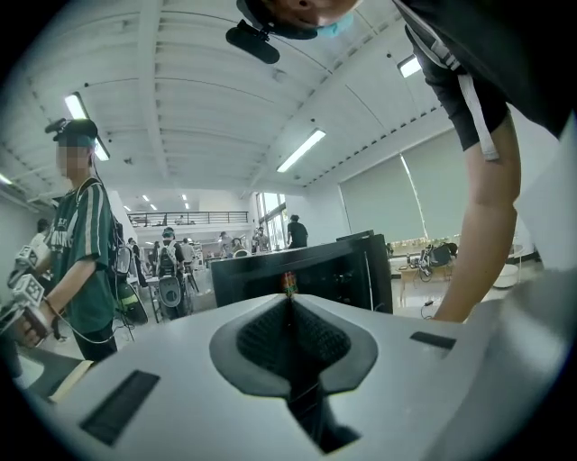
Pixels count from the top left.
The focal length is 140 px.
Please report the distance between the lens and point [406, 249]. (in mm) 2799 mm, roughly.
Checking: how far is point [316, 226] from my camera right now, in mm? I'd say 4741 mm.
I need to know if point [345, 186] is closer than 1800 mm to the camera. No
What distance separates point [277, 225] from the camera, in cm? 606.2 cm.
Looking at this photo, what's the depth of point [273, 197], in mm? 5836 mm or so.
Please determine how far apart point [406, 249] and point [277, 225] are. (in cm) It comes to 482.4 cm.
